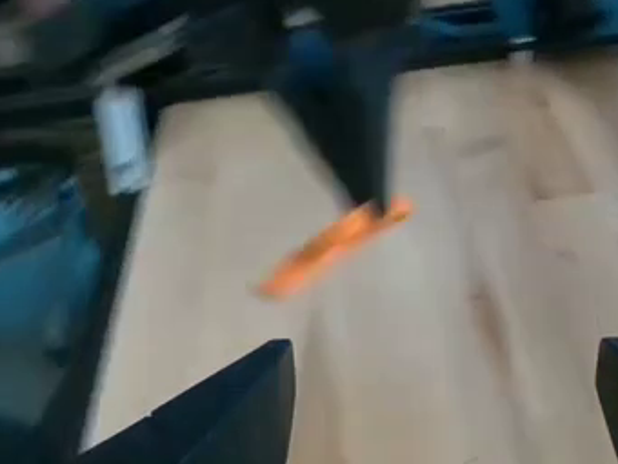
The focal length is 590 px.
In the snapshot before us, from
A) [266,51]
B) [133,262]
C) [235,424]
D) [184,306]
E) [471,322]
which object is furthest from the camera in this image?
[133,262]

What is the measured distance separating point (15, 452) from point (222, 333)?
4.75 inches

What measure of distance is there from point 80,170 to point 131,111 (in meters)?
0.071

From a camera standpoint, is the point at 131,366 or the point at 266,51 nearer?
the point at 266,51

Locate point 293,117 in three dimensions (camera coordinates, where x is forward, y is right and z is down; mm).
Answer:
(193, -4, -36)

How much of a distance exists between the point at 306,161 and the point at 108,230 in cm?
14.7

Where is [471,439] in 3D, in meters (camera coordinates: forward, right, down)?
(0.275, 0.080, 0.102)

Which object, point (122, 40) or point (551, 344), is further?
point (551, 344)

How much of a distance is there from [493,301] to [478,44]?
0.872 ft

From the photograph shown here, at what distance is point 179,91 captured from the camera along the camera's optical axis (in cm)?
53.0

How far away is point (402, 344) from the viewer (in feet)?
1.057

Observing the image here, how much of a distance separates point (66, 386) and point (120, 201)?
0.504 feet

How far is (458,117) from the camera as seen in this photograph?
457 millimetres

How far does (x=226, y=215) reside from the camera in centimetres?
42.4

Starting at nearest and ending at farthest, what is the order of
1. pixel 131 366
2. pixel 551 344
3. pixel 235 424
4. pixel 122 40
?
pixel 235 424, pixel 122 40, pixel 551 344, pixel 131 366

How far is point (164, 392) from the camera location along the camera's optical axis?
1.091 ft

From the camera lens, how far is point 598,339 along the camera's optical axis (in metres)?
0.298

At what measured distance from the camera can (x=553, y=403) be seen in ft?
0.916

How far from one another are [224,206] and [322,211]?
0.072 m

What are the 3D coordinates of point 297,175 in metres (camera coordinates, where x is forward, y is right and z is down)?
(0.441, -0.007, -0.041)

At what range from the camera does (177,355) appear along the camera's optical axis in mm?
348

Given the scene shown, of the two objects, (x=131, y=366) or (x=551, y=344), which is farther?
(x=131, y=366)

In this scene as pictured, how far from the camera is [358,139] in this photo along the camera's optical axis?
0.188 meters
